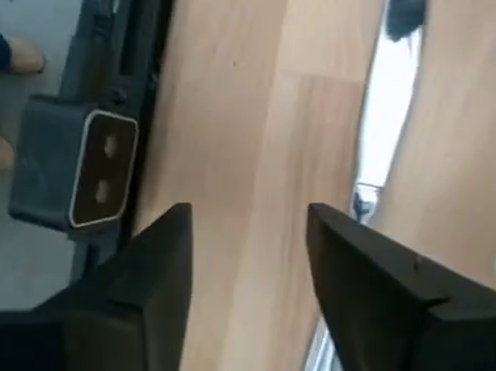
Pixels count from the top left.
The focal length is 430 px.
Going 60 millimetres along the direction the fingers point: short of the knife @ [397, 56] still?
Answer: Yes.
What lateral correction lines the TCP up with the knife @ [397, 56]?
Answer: Right 0.07 metres.
